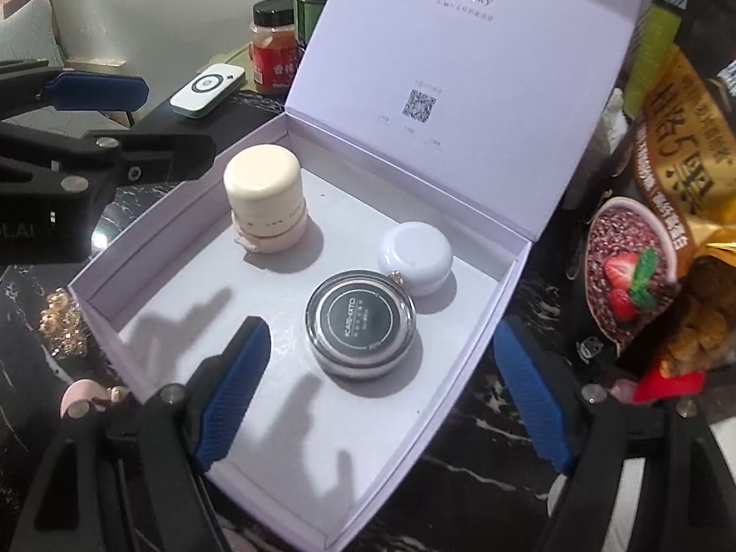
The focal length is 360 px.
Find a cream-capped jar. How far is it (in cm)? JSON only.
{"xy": [263, 188], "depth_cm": 21.4}
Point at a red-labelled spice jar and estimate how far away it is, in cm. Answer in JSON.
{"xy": [273, 52], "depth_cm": 35.3}
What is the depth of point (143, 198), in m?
0.29
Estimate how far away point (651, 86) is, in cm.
21.7
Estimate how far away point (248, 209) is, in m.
0.22
